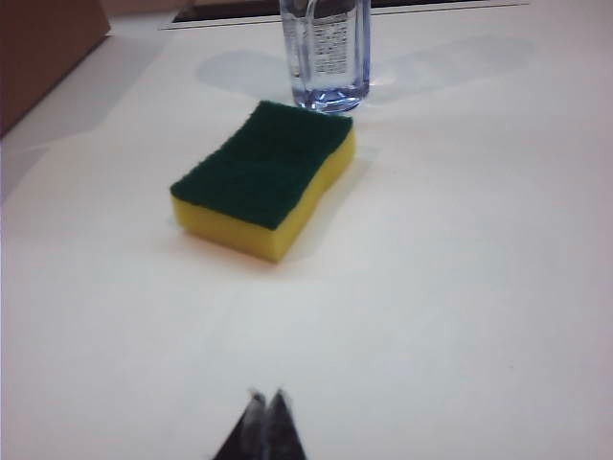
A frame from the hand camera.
How far is point [449, 142] away from the sponge at pixel [262, 177]? (Unit: centimetres) -> 13.4
How far is point [363, 374] away from point [378, 210]? (Unit: centimetres) -> 10.2
How far is point [141, 392] away from point [493, 61]? (Unit: centimetres) -> 35.5
How far is point [92, 204] away from point [256, 246]? (Unit: centimetres) -> 12.8
Compute the depth of point [92, 204] in camera coordinates. (Unit: centimetres) -> 28.7
Along the optical axis, what's the offset from point [141, 392] to the sponge at pixel [262, 177]? (Unit: centimetres) -> 5.3
What's the distance from my viewpoint to point [363, 374]? (Unit: centimetres) -> 18.9
I'd like the distance from the camera to point [378, 210]. (Unit: centimetres) -> 25.7
